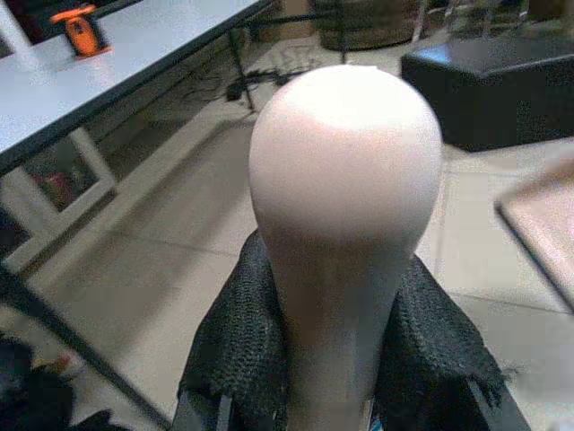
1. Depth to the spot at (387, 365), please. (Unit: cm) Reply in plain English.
The spot at (387, 365) sits 7 centimeters from the camera.
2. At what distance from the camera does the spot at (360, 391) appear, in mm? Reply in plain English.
The z-distance from the camera to the spot at (360, 391) is 71 millimeters.
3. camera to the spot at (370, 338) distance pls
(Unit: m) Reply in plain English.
The spot at (370, 338) lies at roughly 0.06 meters from the camera.
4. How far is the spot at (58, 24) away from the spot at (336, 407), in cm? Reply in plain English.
A string stretched from the spot at (58, 24) to the spot at (336, 407) would measure 91 centimeters.
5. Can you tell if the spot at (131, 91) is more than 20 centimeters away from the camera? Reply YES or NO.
YES.
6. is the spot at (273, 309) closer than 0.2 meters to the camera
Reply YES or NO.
YES.
